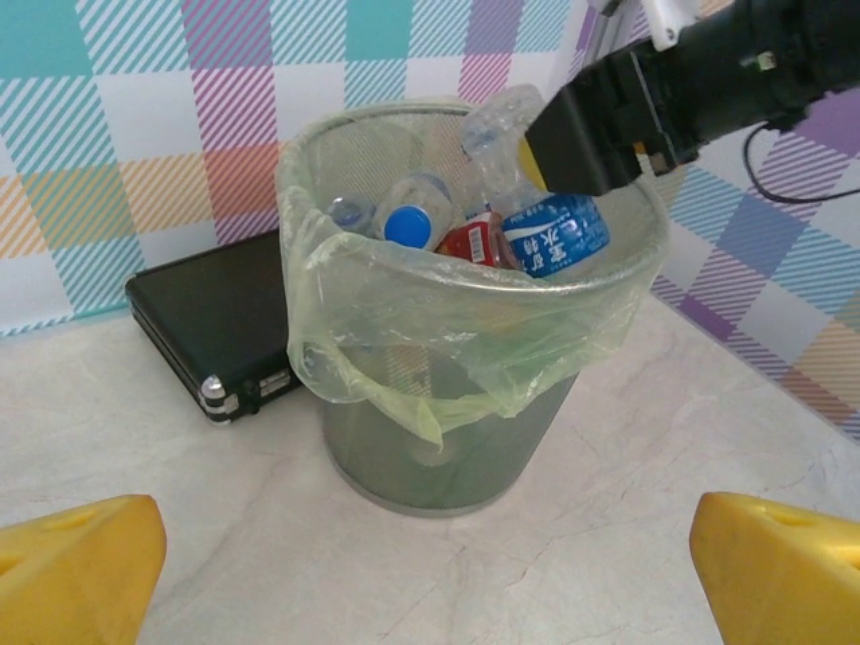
| approach-axis distance from the jaw tips to the bagged bin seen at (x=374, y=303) | 18.8 centimetres |
| the bagged bin left/right of gripper | Left |
| end effector to the bottle seen at (x=413, y=218) axial | 27.7 centimetres |
| the bottle seen at (x=413, y=218) L-R distance from jaws | 0.6 centimetres left |
